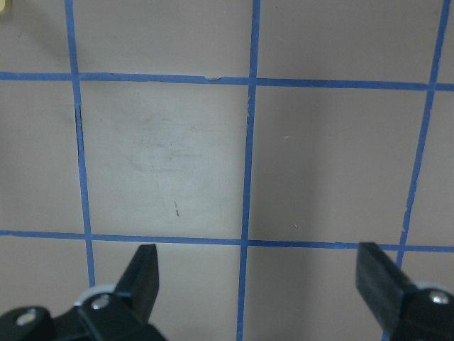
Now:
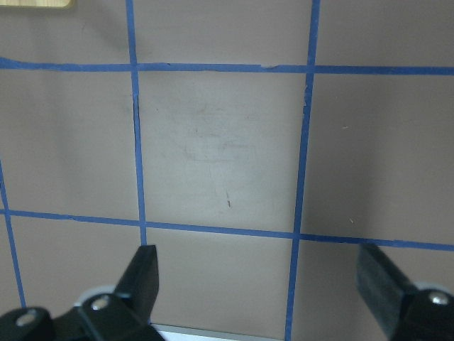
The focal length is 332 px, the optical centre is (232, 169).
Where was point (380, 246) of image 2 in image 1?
[324, 249]
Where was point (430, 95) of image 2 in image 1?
[362, 107]
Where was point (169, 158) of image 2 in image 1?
[114, 169]
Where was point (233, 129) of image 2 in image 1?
[179, 139]
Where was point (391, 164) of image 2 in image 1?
[329, 171]
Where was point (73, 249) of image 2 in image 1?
[13, 267]
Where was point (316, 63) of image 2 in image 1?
[258, 76]
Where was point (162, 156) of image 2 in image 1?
[107, 167]
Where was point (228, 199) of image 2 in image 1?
[176, 209]
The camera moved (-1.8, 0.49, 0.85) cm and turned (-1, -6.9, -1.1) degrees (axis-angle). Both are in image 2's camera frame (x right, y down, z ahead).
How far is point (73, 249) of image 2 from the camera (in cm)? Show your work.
Match in image 1: (13, 267)
Lens distortion: small
With the camera's turn undone = (13, 267) rotated by (1, 6.9, 1.1) degrees = (66, 251)
Shift in x = 66 - 73 = -7 px, too small to triangulate
Depth ≈ 55.9 cm
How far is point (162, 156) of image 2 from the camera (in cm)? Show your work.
Match in image 1: (107, 167)
Lens distortion: small
With the camera's turn undone = (107, 167) rotated by (1, 6.9, 1.1) degrees = (151, 159)
Shift in x = 151 - 162 = -11 px
Pixels from centre = 151 - 232 = -81 px
Depth = (focal length · move right - pixels from centre · move ahead) / shift = (332 · (-1.8) - (-81) · 0.85) / (-11) = (-597.6 - (-68.85)) / (-11) = -528.75 / (-11) = 48.1 cm
